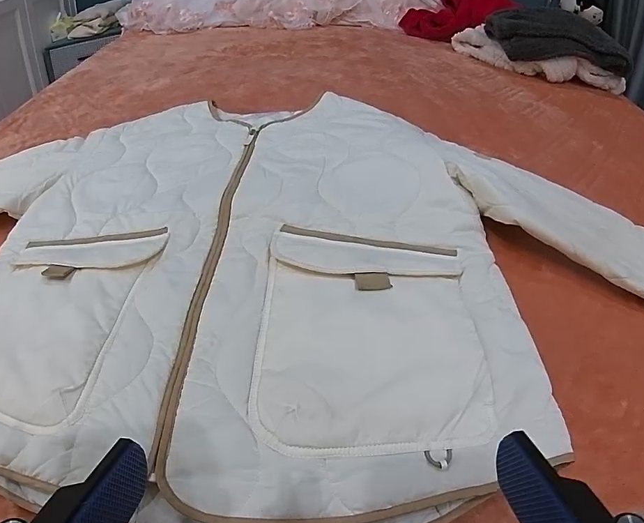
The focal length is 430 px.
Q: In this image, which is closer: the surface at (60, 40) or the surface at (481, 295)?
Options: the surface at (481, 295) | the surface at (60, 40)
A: the surface at (481, 295)
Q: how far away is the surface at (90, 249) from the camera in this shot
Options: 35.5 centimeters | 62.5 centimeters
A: 35.5 centimeters
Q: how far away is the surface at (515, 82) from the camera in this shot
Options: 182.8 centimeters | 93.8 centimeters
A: 93.8 centimeters
